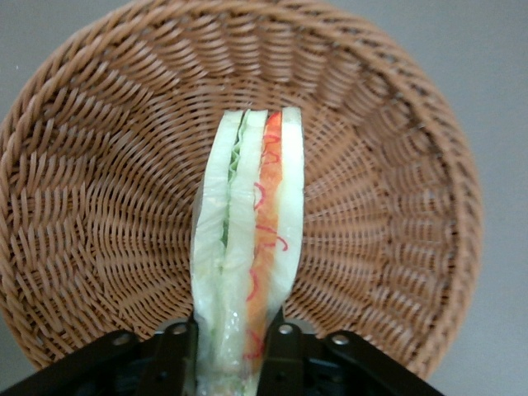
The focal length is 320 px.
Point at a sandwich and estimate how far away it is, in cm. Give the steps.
Position in the image: (248, 263)
Edges: (190, 247), (300, 255)
Size in the image = sqrt((300 - 190)**2 + (255 - 247)**2) = 110 px
Real size ~ 4.5 cm
Depth = focal length * real size / size in the image = 320 * 4.5 / 110 = 13.1 cm
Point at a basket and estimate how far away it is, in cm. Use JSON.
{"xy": [99, 206], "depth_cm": 22.7}
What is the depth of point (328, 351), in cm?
10.8
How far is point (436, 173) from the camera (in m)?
0.19
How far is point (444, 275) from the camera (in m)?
0.20
